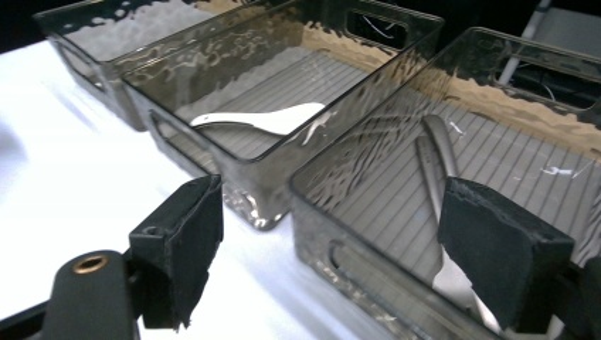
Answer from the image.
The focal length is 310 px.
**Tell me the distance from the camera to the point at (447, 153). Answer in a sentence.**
Its depth is about 26.6 centimeters.

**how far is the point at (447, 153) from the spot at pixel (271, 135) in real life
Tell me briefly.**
Estimated: 15.9 centimeters.

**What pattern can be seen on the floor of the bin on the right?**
It has a pattern of parallel lines or ridges.

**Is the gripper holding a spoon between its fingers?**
No, its fingers are open and empty.

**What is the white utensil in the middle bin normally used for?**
It is a spoon, normally used for eating or scooping food such as soup.

